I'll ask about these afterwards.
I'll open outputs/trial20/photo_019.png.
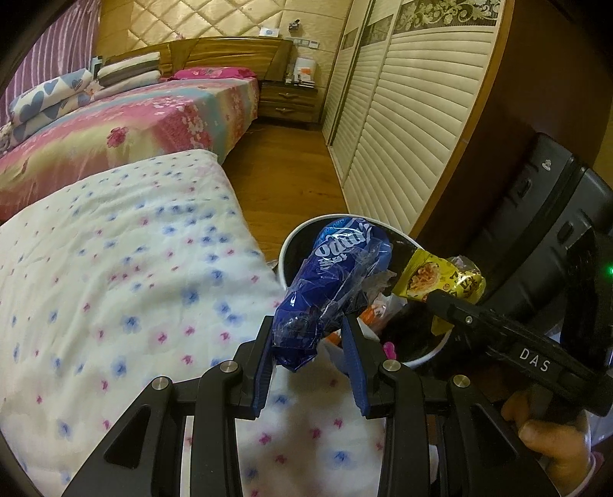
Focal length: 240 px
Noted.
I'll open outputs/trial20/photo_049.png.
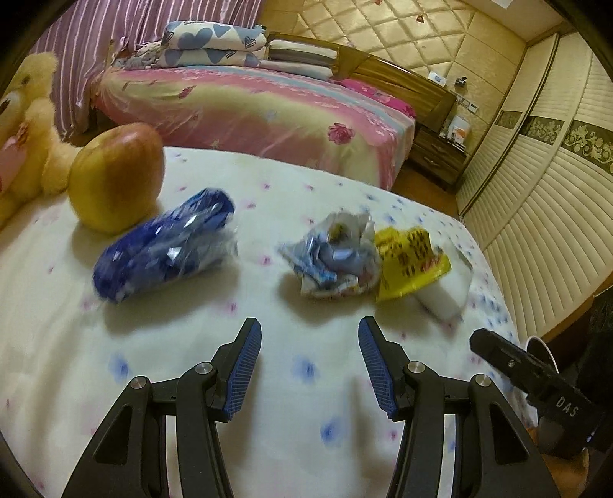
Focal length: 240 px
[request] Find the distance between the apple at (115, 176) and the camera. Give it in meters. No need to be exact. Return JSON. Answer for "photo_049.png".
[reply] {"result_m": 0.12}
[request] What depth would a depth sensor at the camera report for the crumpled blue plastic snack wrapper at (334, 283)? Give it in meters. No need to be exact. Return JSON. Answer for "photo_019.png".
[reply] {"result_m": 0.11}
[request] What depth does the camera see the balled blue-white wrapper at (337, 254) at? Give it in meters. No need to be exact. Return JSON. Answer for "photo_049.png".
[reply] {"result_m": 0.16}
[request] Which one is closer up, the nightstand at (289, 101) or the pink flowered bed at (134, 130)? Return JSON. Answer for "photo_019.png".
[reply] {"result": "pink flowered bed"}
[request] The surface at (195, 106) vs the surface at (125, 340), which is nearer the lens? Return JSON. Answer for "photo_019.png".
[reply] {"result": "surface at (125, 340)"}
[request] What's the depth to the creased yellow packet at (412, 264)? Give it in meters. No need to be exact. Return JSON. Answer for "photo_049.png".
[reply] {"result_m": 0.16}
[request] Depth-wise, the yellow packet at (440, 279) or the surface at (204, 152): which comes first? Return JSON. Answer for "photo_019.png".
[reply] {"result": "yellow packet at (440, 279)"}
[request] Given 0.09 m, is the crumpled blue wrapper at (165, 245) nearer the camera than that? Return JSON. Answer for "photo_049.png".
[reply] {"result": false}
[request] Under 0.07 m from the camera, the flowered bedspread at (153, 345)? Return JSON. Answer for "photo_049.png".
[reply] {"result": false}
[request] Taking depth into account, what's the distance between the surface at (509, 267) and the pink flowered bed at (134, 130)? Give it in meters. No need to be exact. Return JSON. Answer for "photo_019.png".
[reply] {"result_m": 1.01}
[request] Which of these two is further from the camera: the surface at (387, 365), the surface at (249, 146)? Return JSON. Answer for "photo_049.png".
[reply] {"result": "surface at (249, 146)"}
